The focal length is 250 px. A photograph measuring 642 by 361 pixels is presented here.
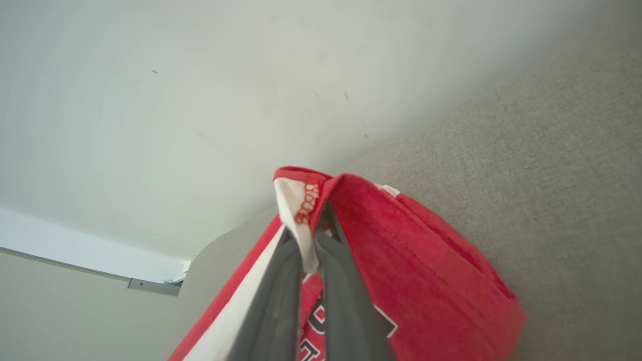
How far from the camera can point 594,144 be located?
0.420 ft

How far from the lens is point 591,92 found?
0.137 meters
